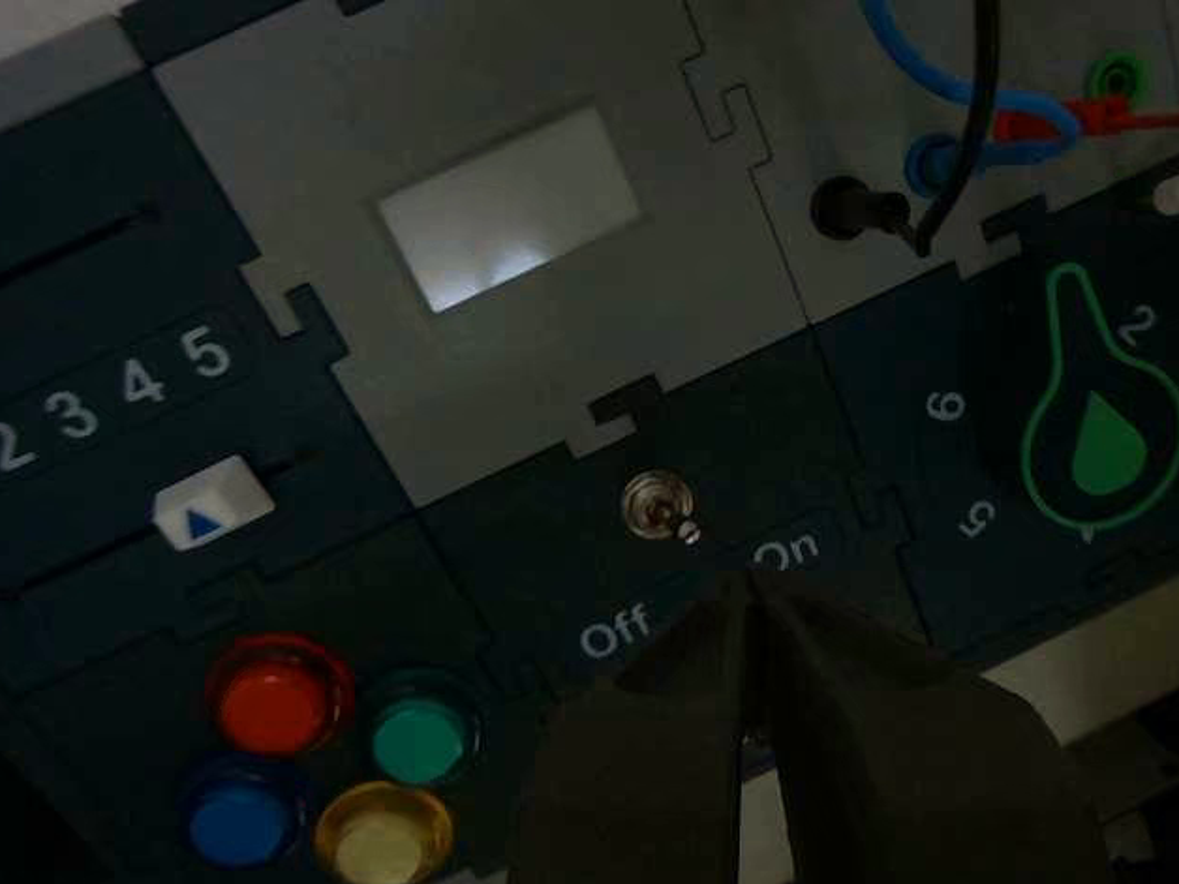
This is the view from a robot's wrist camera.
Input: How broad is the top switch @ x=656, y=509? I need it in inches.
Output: 0.7 in
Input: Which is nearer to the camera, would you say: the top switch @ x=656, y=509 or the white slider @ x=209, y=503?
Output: the white slider
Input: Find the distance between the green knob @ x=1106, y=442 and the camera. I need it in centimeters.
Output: 17.8 cm
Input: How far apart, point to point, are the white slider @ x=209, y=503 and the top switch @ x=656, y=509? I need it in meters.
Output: 0.091 m
